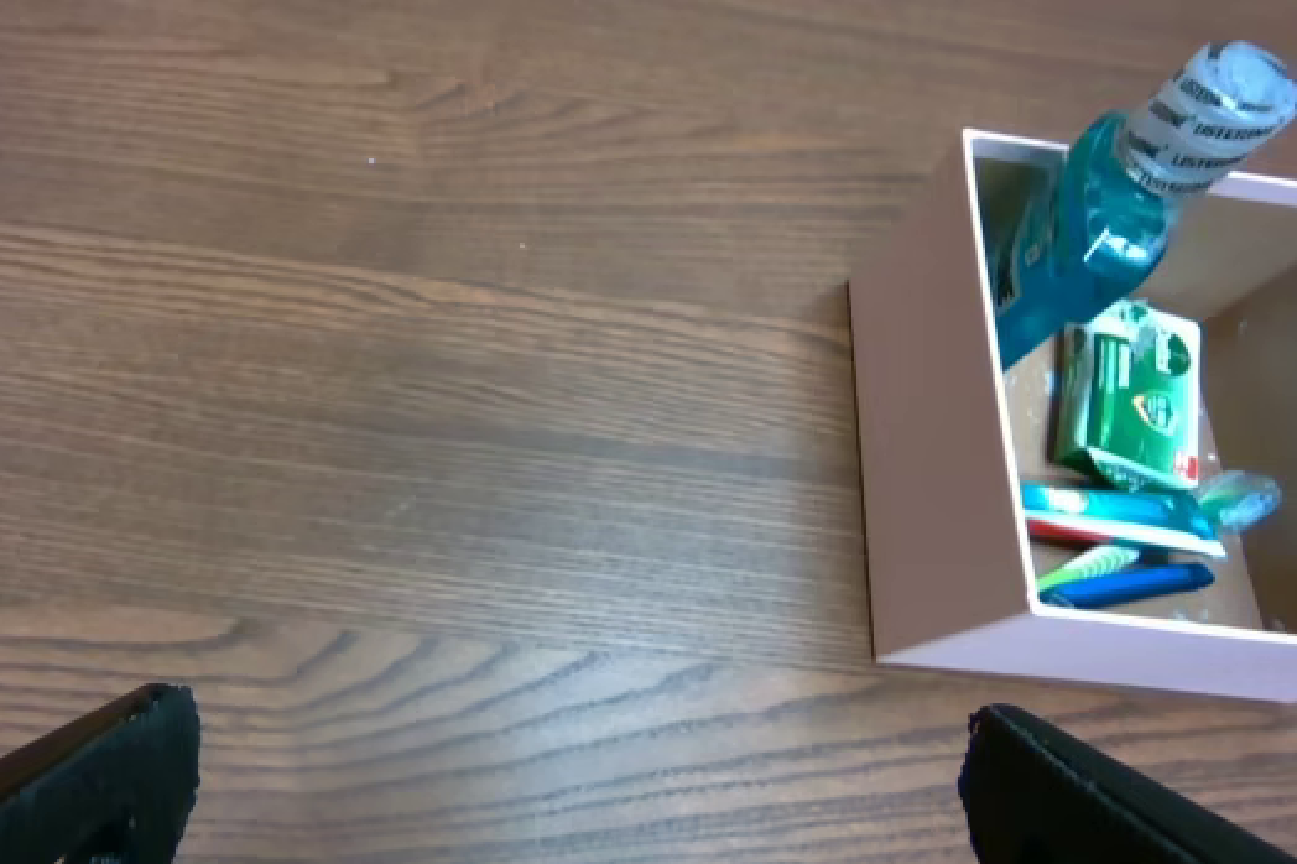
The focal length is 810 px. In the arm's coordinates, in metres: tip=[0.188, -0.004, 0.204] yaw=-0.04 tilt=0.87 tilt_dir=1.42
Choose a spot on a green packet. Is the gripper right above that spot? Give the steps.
Green packet: at (1132, 355)
Where the gripper would land: (491, 770)
Offset right in the image: about 0.279 m
Offset up in the image: about 0.178 m
Image right, in the arm's axes = (cos(yaw), sin(yaw)) = (cos(-0.04), sin(-0.04)) = (0.999, -0.040)
Image up, in the arm's axes = (-sin(yaw), cos(yaw)) = (0.040, 0.999)
Move = offset right * image right + offset up * image up = 0.279 * (0.999, -0.040) + 0.178 * (0.040, 0.999) = (0.286, 0.167) m
New position = tip + move = (0.188, -0.004) + (0.286, 0.167) = (0.474, 0.163) m
Distance to move = sqrt(0.286^2 + 0.167^2) = 0.331 m
Lined up (within 0.02 m)? 0.331 >= 0.02, so no
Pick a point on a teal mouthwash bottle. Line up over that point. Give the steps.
Teal mouthwash bottle: at (1082, 248)
Where the gripper would land: (491, 770)
Offset right in the image: about 0.174 m
Offset up in the image: about 0.154 m
Image right, in the arm's axes = (cos(yaw), sin(yaw)) = (cos(-0.04), sin(-0.04)) = (0.999, -0.040)
Image up, in the arm's axes = (-sin(yaw), cos(yaw)) = (0.040, 0.999)
Move = offset right * image right + offset up * image up = 0.174 * (0.999, -0.040) + 0.154 * (0.040, 0.999) = (0.180, 0.147) m
New position = tip + move = (0.188, -0.004) + (0.180, 0.147) = (0.368, 0.143) m
Distance to move = sqrt(0.180^2 + 0.147^2) = 0.232 m
Lined up already (within 0.02 m)? 0.232 >= 0.02, so no
